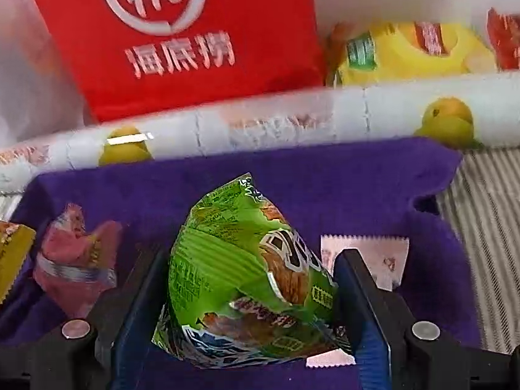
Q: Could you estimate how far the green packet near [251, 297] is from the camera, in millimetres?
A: 90 millimetres
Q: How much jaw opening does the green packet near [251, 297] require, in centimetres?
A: 4.4 centimetres
